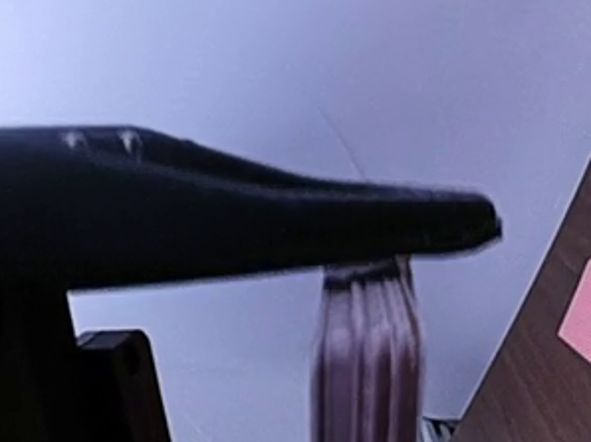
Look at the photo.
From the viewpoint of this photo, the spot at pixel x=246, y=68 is 56 cm away.
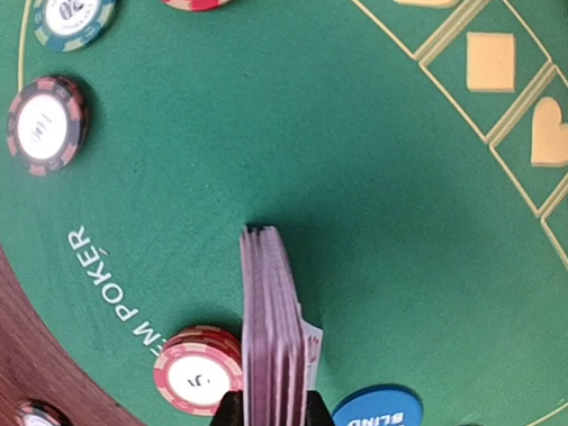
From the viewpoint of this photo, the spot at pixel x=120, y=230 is 15 cm away.
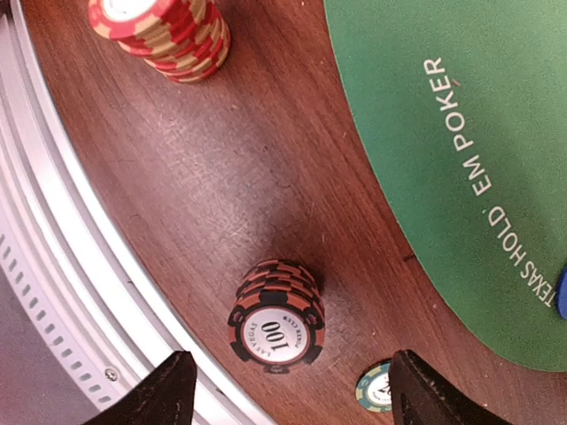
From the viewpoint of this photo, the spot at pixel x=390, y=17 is 12 cm away.
